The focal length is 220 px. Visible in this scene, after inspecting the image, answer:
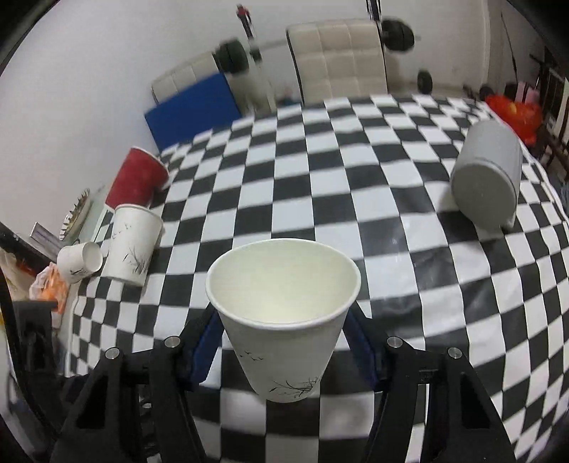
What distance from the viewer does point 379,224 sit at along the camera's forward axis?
0.191 m

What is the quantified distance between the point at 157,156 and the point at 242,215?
1.060 ft

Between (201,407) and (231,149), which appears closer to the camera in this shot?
(201,407)

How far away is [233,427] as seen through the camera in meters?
0.131

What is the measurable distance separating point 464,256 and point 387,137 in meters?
0.182

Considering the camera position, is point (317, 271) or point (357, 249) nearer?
point (317, 271)

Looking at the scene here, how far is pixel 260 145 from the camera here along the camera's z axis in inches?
11.73

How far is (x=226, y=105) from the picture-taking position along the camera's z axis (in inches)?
34.67

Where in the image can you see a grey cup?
[487, 182]

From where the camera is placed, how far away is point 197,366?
0.068m

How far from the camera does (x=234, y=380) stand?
153 millimetres

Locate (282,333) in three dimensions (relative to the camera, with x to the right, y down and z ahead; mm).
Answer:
(0, 32, 72)

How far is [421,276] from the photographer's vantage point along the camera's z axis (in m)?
0.158

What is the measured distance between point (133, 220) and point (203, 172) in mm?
134

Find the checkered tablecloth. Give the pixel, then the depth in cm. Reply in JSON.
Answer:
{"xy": [320, 185], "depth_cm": 23.1}

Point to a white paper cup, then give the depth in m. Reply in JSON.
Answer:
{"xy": [285, 313], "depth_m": 0.111}

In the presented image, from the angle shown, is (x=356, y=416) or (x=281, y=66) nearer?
(x=356, y=416)

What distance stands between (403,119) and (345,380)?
0.345m

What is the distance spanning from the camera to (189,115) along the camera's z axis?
86.9cm

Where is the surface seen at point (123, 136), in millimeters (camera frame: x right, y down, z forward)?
(-700, -463, 694)
